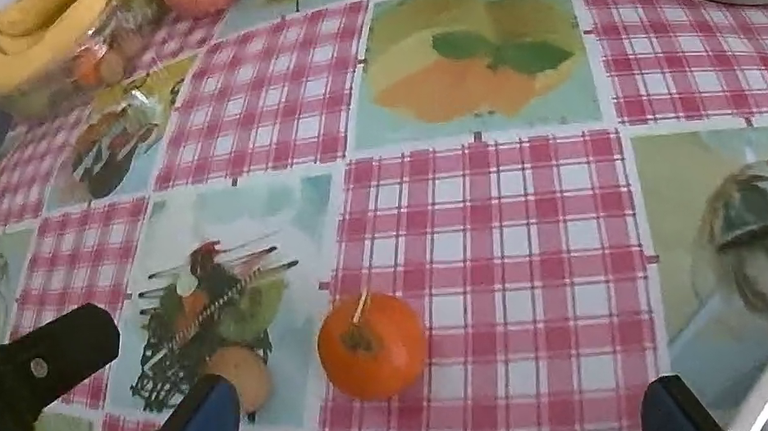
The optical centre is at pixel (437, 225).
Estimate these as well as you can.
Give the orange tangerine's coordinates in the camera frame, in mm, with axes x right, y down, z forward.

(-20, 33, 153)

